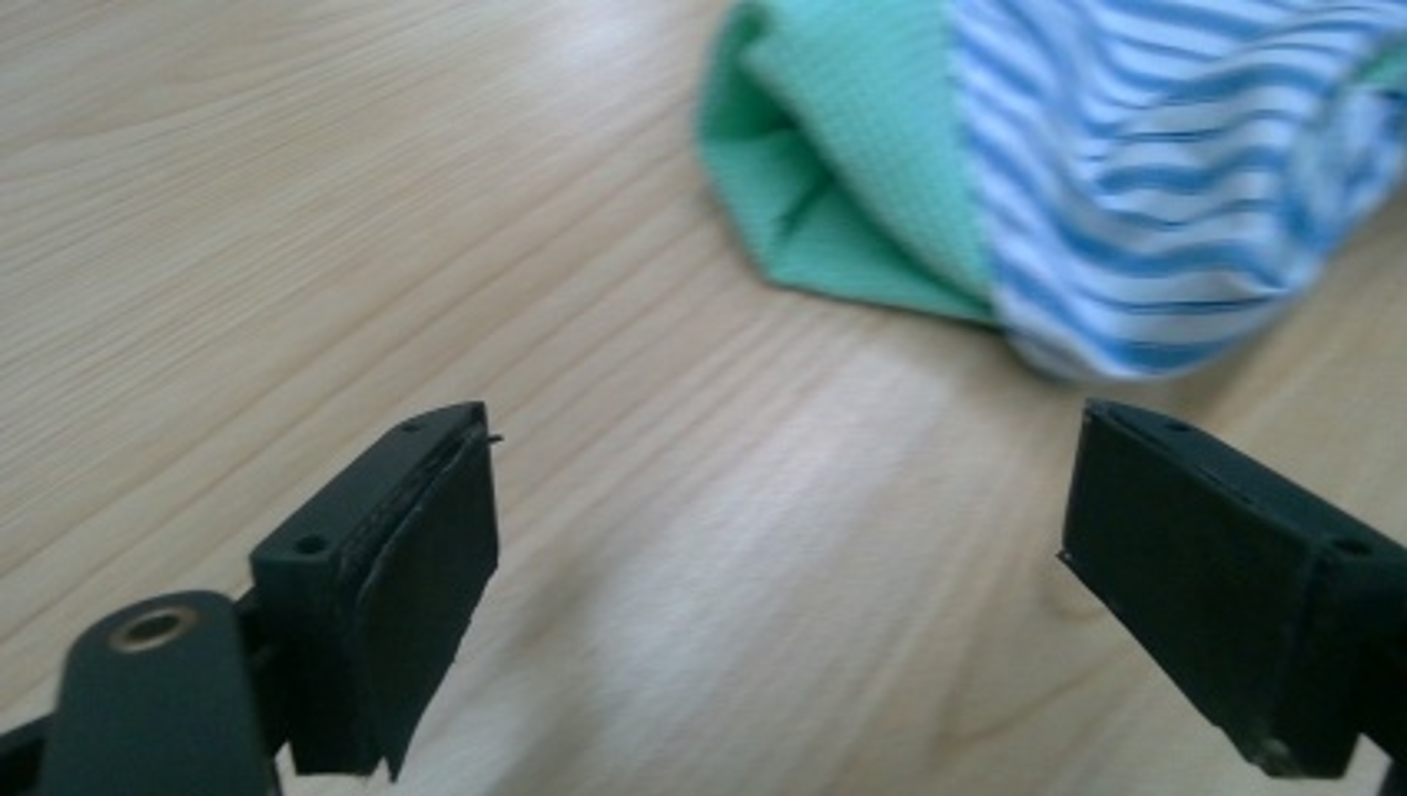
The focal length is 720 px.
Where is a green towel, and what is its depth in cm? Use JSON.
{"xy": [827, 117], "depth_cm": 13.2}
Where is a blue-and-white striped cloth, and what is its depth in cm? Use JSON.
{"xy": [1186, 124], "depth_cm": 15.5}
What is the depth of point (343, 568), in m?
0.06
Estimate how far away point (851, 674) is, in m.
0.12
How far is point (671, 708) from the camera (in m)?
0.11
